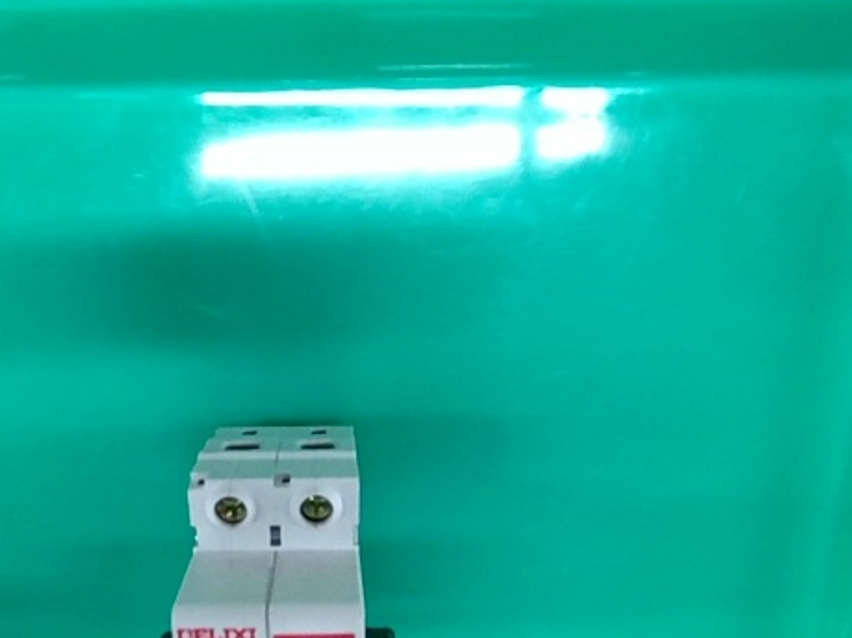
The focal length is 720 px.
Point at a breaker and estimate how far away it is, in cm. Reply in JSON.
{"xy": [268, 622], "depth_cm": 13.2}
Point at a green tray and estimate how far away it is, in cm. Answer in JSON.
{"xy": [561, 227], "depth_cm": 18.5}
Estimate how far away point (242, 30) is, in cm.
16.0
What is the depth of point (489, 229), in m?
0.186
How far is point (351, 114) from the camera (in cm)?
17.8
